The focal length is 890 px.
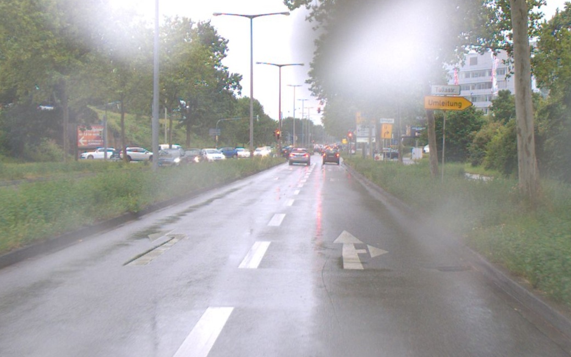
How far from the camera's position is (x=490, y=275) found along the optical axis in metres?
10.9

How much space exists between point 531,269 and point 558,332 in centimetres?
191

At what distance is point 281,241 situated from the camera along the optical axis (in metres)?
14.5

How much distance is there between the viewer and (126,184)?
20312 millimetres

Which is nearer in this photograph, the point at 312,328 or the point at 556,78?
the point at 312,328

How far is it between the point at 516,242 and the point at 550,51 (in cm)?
218

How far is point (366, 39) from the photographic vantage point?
37.2 meters

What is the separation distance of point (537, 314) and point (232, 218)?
35.4 feet

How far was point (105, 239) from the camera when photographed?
14620mm

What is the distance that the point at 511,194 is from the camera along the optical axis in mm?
18398

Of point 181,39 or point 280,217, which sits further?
point 181,39

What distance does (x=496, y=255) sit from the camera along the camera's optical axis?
11258mm

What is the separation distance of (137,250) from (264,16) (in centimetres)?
4894

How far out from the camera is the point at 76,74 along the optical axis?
4469 cm

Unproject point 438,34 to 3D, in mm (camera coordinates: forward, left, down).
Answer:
(31113, -5425, -4874)

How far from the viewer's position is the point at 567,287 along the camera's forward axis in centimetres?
806

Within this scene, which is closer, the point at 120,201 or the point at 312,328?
the point at 312,328

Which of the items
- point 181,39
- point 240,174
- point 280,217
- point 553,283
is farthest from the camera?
point 181,39

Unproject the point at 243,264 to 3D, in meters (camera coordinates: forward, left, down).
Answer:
(11.65, 0.53, 1.06)

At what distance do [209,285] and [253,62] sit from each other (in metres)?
51.7

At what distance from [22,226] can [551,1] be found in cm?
749

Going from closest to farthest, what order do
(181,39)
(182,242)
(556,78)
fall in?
(556,78), (182,242), (181,39)

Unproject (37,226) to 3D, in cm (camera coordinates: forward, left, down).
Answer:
(1298, 354, 65)
